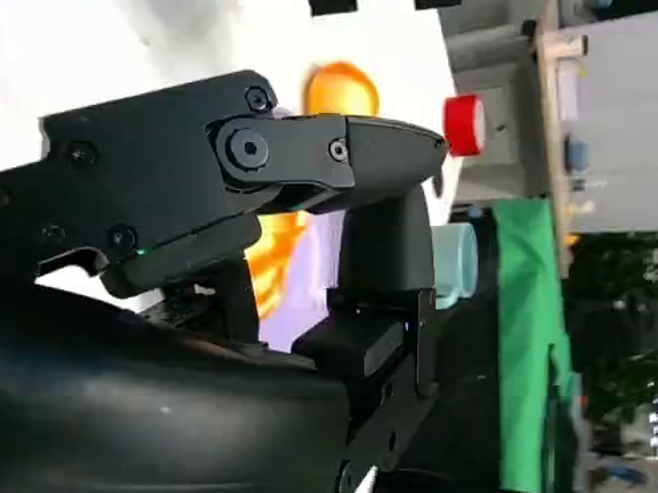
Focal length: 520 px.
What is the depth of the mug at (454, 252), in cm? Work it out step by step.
True size ≈ 8.1 cm
Endpoints: (453, 223), (458, 300)
Size in the image = √((458 − 453)² + (300 − 223)²) = 77 px
Distance = focal length × true size ÷ size in the image = 520 × 8.1 ÷ 77 = 54.7 cm
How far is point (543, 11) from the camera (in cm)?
191.1
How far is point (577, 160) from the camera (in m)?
2.38
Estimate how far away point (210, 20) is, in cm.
32.3
